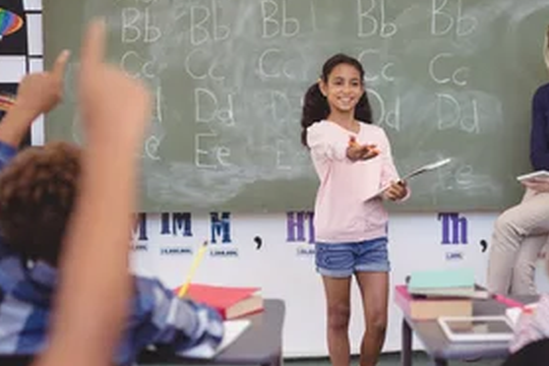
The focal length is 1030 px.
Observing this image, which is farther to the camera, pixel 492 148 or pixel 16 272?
pixel 492 148

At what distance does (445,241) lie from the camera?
4.92 m

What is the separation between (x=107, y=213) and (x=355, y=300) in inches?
166

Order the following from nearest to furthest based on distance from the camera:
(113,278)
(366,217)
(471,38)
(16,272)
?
(113,278), (16,272), (366,217), (471,38)

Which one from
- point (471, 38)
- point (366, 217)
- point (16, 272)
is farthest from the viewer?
point (471, 38)

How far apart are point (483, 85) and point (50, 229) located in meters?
3.30

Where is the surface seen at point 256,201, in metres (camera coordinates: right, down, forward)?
(-0.08, 0.09, 4.83)

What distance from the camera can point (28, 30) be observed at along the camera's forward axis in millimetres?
4857

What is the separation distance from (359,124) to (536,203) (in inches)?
39.3

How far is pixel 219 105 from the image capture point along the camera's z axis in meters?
4.81

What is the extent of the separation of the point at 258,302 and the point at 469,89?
8.57ft

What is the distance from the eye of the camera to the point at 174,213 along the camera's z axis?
4.92 m

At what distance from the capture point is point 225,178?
15.9 ft

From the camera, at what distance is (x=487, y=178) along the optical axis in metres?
4.82

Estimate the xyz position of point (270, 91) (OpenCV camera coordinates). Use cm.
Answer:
(-1, -42, 480)

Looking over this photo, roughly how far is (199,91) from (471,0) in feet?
4.32

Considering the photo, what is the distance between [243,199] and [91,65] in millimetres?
3955

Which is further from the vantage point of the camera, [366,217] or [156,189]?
[156,189]

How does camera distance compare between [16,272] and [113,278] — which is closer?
[113,278]

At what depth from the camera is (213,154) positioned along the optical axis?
483cm

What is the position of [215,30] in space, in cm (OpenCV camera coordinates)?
(-26, -69, 479)

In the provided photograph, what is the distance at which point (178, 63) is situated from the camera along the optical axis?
481 cm

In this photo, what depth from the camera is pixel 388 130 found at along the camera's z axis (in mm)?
4810
